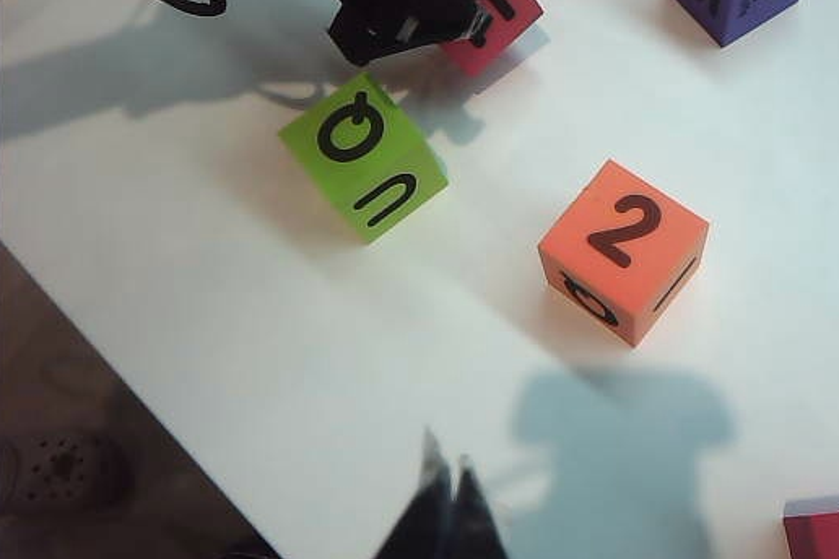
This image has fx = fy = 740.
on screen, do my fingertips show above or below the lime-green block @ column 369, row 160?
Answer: Below.
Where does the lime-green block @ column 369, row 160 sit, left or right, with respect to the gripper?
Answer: Left.
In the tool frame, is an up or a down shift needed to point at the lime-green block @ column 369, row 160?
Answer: Down.
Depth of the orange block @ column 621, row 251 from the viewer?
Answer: Roughly 30 cm.
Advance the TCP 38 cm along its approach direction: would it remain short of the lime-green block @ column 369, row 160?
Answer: Nope.
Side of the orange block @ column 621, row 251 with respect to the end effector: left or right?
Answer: Right.
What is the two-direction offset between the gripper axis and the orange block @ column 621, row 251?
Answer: Right 5 cm, down 9 cm.
